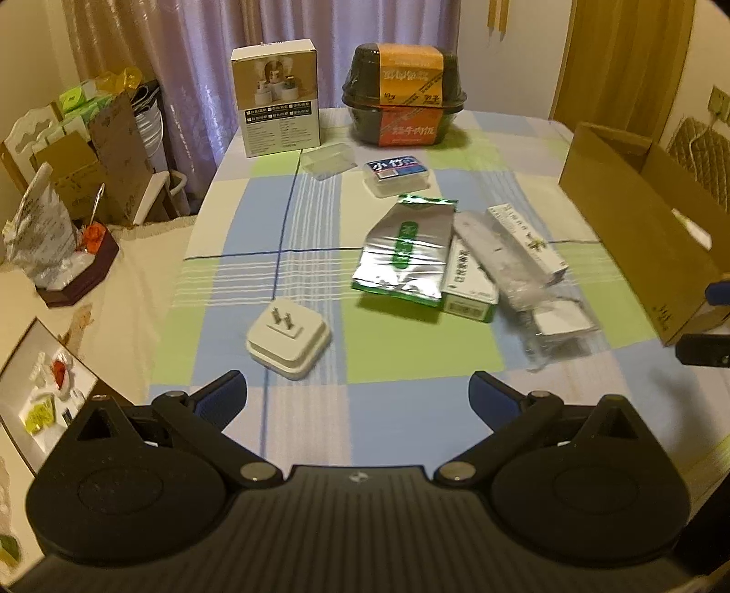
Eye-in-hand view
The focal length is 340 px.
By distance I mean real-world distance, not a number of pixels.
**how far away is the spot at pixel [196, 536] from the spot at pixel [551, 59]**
100.7 cm.

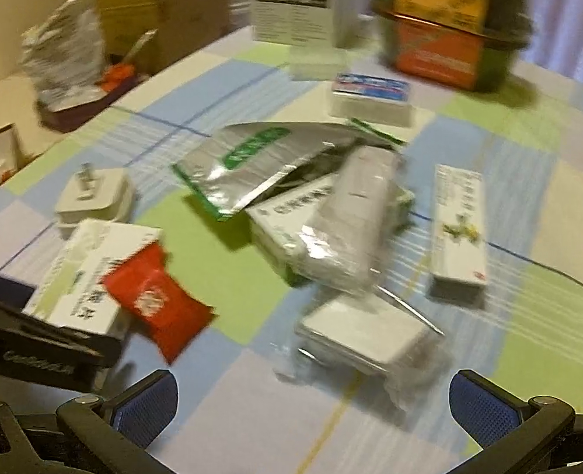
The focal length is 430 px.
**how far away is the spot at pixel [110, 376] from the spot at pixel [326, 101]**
36.5 cm.

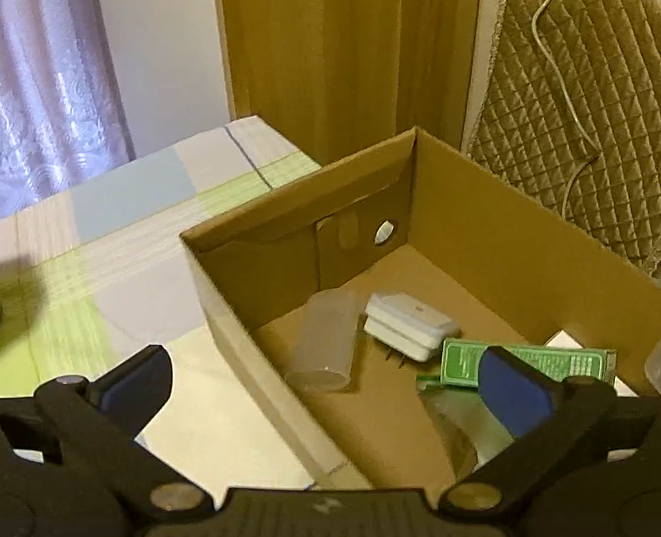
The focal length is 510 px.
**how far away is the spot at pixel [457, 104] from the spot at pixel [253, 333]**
71.7 cm.

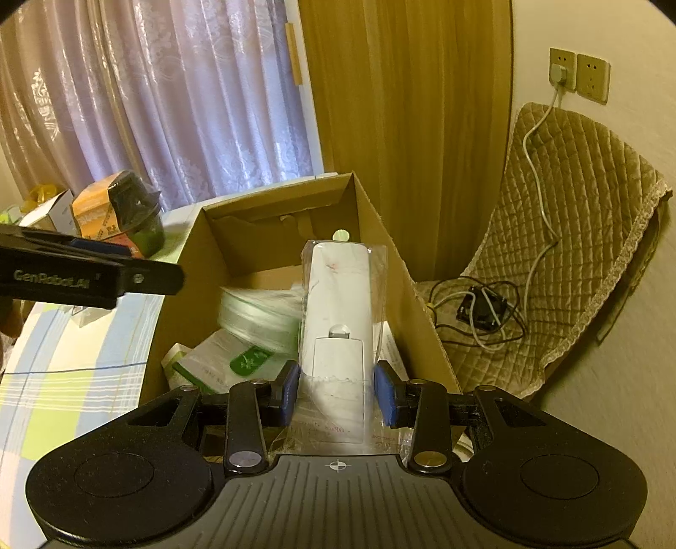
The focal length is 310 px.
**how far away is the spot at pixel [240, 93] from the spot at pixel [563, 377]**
162.2 cm.

